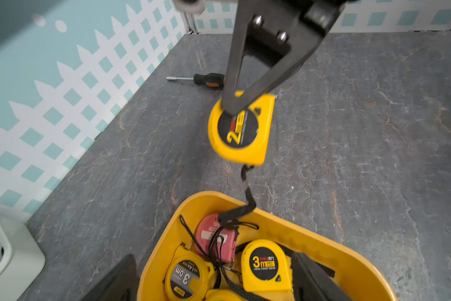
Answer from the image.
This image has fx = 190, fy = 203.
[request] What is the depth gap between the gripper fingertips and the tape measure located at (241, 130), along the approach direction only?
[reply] The tape measure located at (241, 130) is 9.0cm ahead.
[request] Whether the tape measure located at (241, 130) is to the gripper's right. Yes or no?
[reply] Yes.
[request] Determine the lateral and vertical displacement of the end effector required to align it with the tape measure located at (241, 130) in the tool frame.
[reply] It's 2.5cm right and 3.7cm up.
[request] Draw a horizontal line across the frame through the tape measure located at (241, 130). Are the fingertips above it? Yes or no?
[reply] No.
